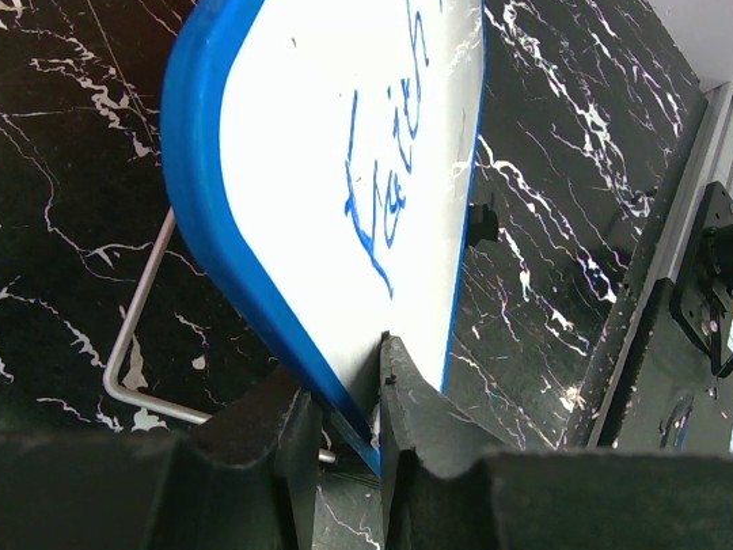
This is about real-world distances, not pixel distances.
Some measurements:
(1) I'm wondering how far pixel (300, 413) is from pixel (687, 379).
Solution: Close to 436 millimeters.
(2) I'm wondering how far pixel (69, 3) is from pixel (398, 63).
Solution: Close to 173 millimeters.
(3) I'm wondering how far pixel (645, 107) is from pixel (14, 327).
Solution: Close to 557 millimeters.
(4) In this photo, does pixel (14, 327) lie less than 120 millimeters from the point the shot was taken from?
Solution: No.
(5) what is distance of pixel (687, 379) to the camera
Solution: It's 427 millimeters away.
